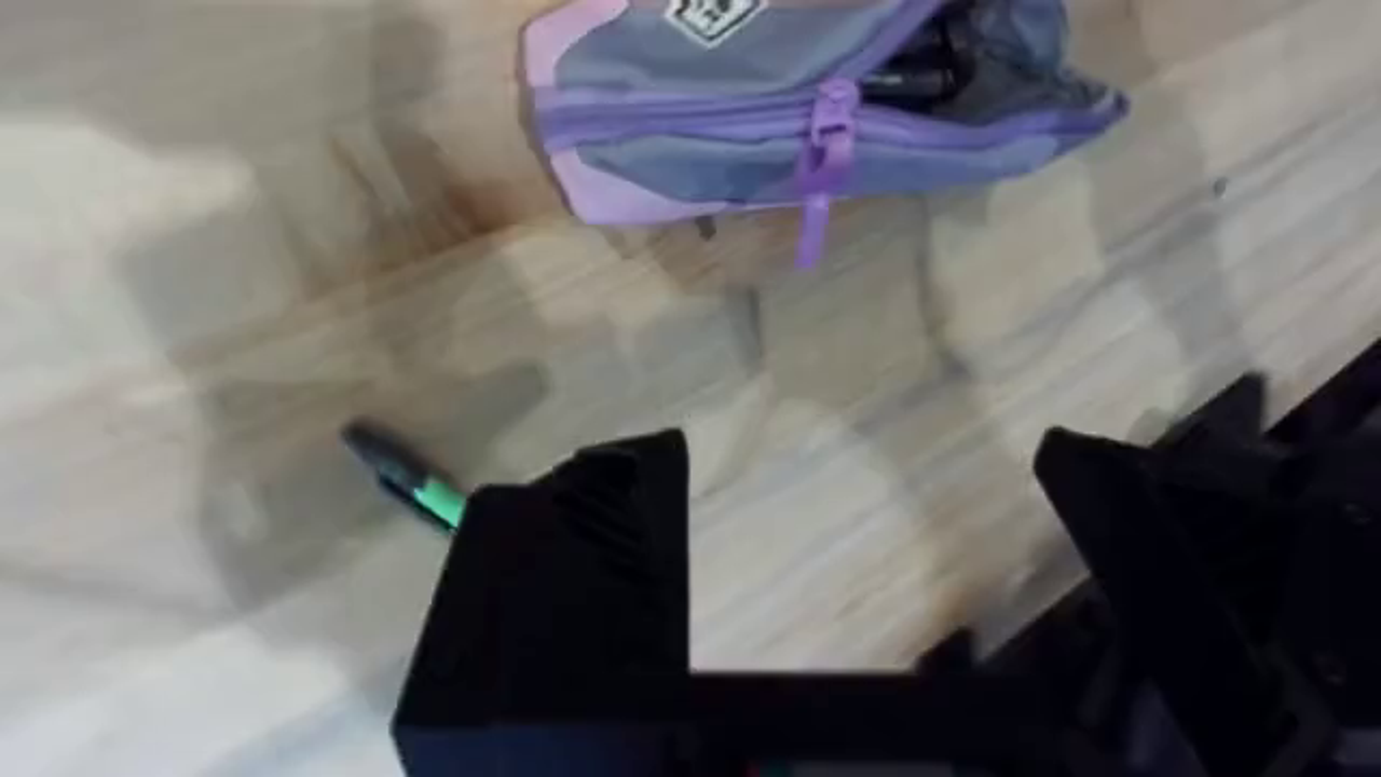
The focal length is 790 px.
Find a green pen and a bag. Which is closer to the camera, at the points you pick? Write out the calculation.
Green pen: pixel (419, 486), depth ≈ 27.4 cm
Bag: pixel (726, 106), depth ≈ 22.3 cm
Depths: 22.3 < 27.4
Closer to the camera: bag
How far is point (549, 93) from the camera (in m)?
0.243
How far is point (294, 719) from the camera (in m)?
0.281
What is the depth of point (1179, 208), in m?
0.494
